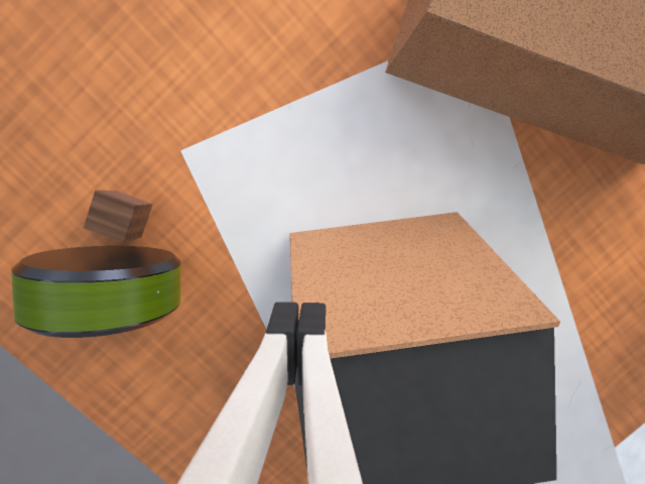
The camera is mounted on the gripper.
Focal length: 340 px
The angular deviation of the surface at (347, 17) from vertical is 90°.
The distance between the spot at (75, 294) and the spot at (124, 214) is 68 mm.
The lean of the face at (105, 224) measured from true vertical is 90°.
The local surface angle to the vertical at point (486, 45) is 0°.
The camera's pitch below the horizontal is 81°.
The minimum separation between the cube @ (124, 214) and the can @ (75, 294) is 6 mm.
